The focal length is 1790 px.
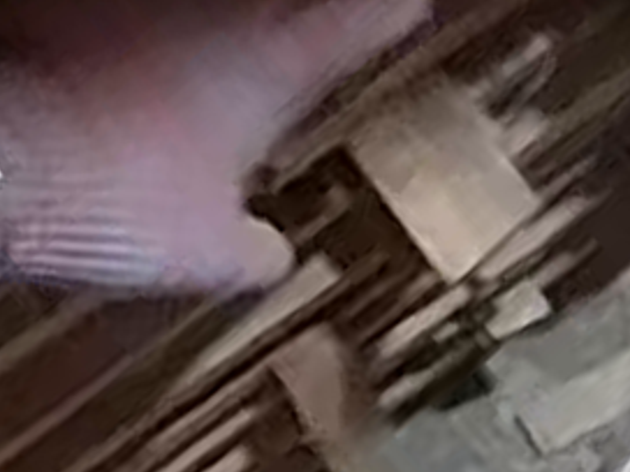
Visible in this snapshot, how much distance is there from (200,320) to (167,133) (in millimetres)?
259

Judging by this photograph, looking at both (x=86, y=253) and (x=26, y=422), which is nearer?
(x=86, y=253)

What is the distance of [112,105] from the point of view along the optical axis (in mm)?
534

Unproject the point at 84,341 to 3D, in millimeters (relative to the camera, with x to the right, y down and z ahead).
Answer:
(-93, 43, 744)

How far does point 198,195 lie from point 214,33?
5.5cm

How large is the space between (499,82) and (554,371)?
585mm

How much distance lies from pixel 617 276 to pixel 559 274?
0.506ft

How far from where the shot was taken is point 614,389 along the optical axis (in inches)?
51.98

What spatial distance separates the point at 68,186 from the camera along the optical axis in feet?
1.695

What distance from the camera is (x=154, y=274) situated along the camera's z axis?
538mm

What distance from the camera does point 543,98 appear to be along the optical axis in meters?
0.836

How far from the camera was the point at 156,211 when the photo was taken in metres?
0.535

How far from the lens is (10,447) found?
2.530ft

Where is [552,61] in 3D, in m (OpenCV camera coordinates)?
(0.107, -0.079, 0.798)

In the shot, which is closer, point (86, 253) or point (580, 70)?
point (86, 253)

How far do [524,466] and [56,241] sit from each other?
2.814ft

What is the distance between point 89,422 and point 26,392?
70 mm

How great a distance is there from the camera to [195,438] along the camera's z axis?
0.956m

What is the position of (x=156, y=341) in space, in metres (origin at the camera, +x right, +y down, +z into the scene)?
(-0.067, 0.045, 0.774)

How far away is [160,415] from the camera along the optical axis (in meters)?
0.867
